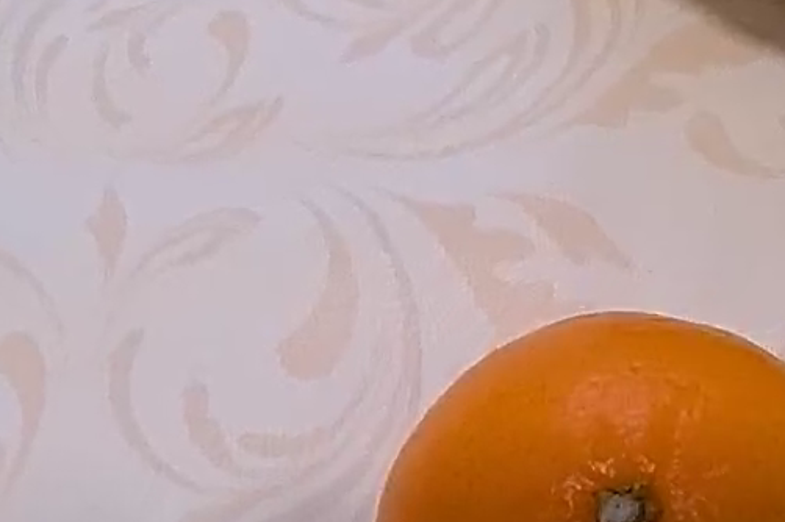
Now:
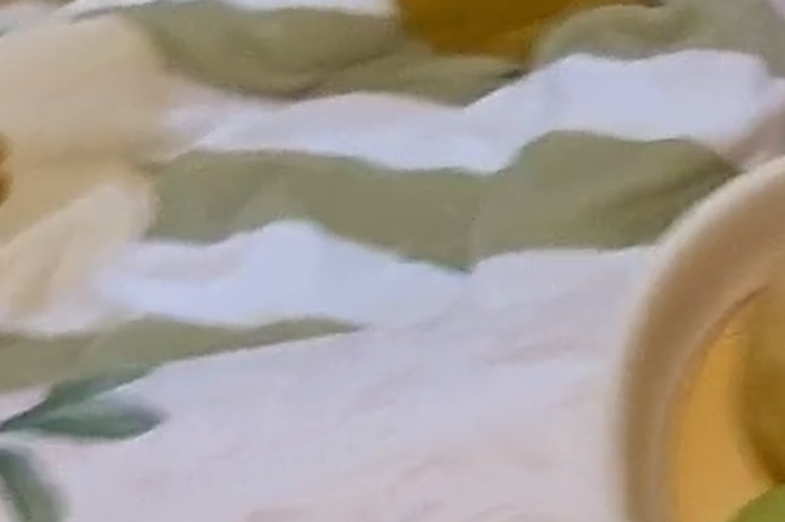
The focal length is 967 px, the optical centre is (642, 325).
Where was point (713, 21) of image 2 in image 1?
out of view
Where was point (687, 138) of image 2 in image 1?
out of view
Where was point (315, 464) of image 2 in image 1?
out of view
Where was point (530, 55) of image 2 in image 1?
out of view
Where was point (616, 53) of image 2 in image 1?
out of view
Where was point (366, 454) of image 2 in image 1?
out of view
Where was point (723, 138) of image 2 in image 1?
out of view
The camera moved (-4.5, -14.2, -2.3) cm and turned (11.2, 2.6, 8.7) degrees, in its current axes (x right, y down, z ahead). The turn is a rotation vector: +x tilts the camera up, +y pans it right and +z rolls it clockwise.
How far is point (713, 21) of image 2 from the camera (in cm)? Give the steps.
In image 1: out of view, so can't triangulate
Depth ≈ 52.3 cm
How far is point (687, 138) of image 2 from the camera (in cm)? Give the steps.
In image 1: out of view, so can't triangulate
Depth ≈ 48.6 cm
